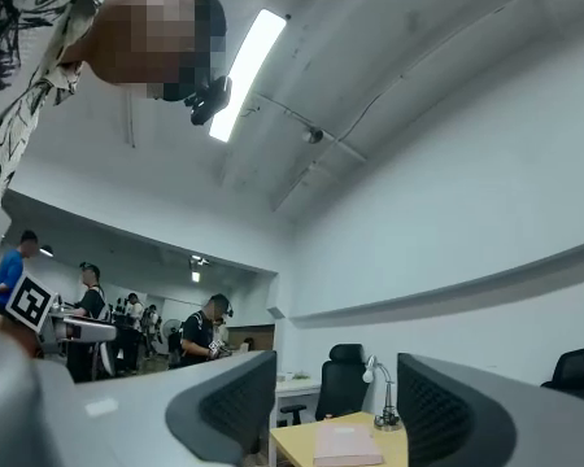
### distance camera the pink book at (345,443)
[metres] Number only.
0.47

### What's the camera depth reading for pixel (406,318)? [metres] Number only.
1.17

### I'd like the distance from the camera to pixel (404,165). [metres] Number only.
1.52

### Of pixel (436,138) and pixel (349,210), which lies nearer to the camera?
pixel (436,138)

### Which is the more faraway one, pixel (242,152) or pixel (414,105)?
pixel (242,152)

